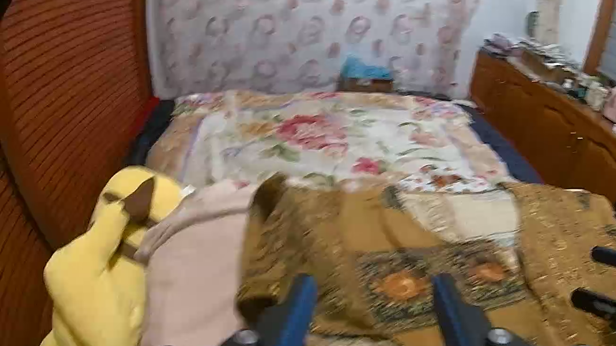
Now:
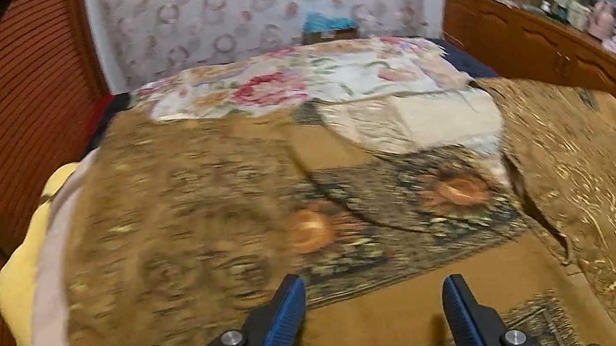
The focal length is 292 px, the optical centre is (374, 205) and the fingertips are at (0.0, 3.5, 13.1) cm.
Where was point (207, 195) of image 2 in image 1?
[336, 251]
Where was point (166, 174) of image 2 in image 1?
[309, 233]
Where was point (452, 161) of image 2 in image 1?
[485, 251]
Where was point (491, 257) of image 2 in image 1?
[502, 312]
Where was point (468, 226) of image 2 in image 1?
[491, 293]
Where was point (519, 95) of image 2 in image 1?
[533, 200]
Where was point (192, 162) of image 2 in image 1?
[325, 226]
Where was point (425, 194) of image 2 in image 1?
[468, 271]
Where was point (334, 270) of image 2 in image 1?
[419, 310]
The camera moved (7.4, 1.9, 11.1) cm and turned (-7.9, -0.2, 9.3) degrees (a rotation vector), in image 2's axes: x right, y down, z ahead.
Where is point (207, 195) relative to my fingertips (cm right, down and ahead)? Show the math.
In image 1: (336, 251)
Lens distortion: too large to triangulate
Depth ≈ 15.2 cm
Right of the camera ≈ -9.9 cm
Down from the camera ≈ -0.6 cm
From the fingertips = (right, down, depth) - fingertips = (-9.9, -0.6, 15.2) - (0.0, 3.5, 13.1) = (-9.9, -4.1, 2.1) cm
Would closing now pinch that exact spot? no
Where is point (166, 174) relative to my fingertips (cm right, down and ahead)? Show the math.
In image 1: (309, 233)
Lens distortion: too large to triangulate
Depth ≈ 14.8 cm
Right of the camera ≈ -13.1 cm
Down from the camera ≈ -1.9 cm
From the fingertips = (right, down, depth) - fingertips = (-13.1, -1.9, 14.8) - (0.0, 3.5, 13.1) = (-13.1, -5.4, 1.7) cm
Would closing now pinch that exact spot? no
